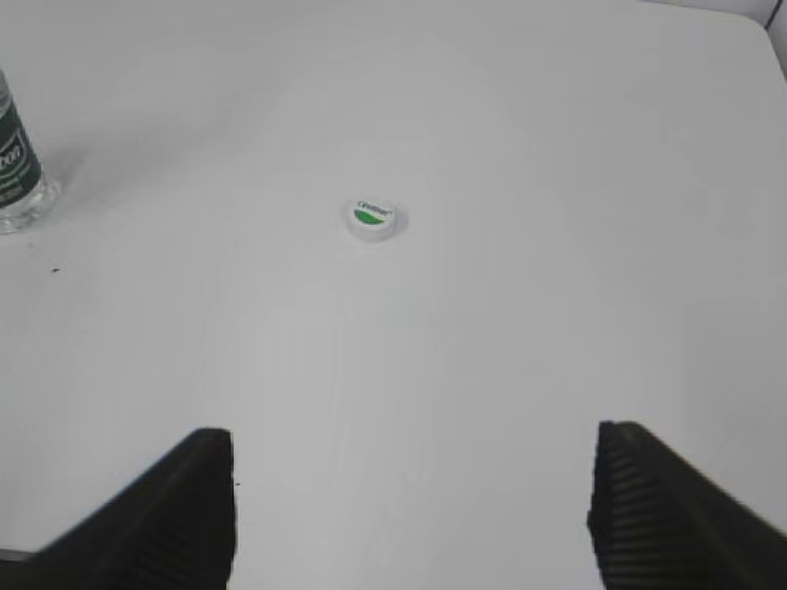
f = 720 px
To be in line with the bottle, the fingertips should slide 22.5 centimeters left.
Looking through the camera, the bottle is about 40.3 centimeters away.
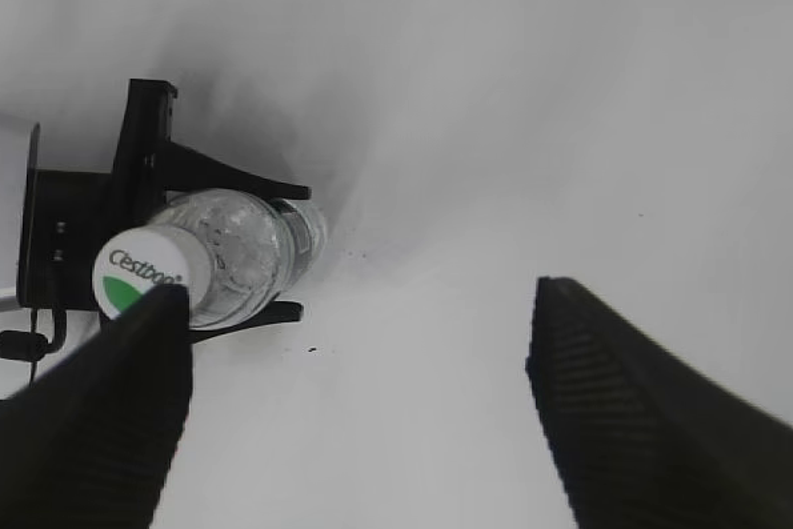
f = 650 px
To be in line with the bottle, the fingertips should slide 4.8 centimeters left.
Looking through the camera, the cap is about 20.2 centimeters away.
